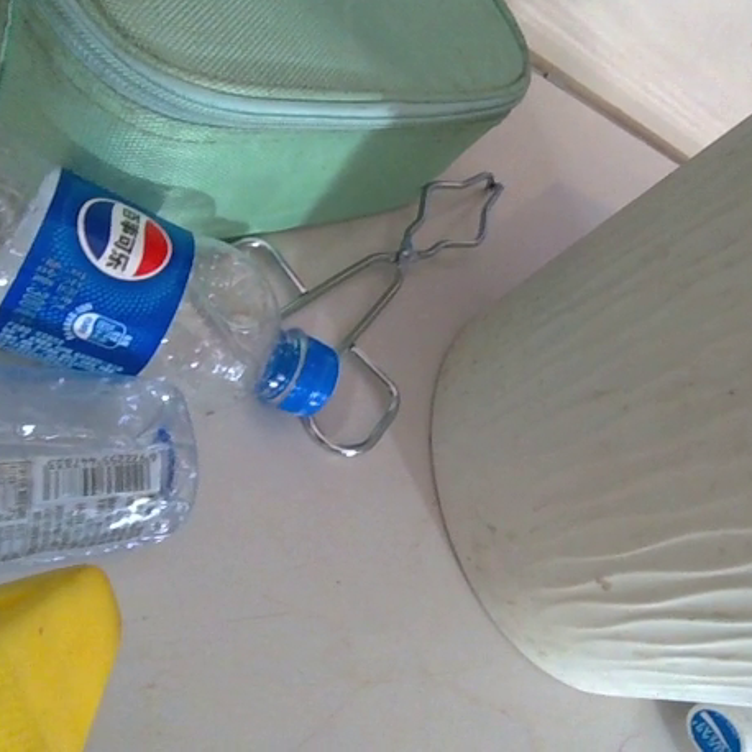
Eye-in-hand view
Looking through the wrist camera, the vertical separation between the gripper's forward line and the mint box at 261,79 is 6.3 centimetres up.
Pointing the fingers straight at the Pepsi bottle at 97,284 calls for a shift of 9.2 centimetres left and 1.3 centimetres up.
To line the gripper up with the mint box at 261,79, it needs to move 5.3 centimetres left.
